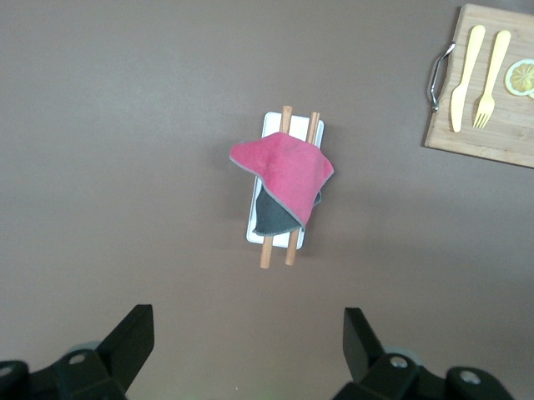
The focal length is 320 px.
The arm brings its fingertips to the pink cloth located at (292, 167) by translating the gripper 4.2 cm right, 8.8 cm up and 30.8 cm forward.
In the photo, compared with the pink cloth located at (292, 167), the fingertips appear lower.
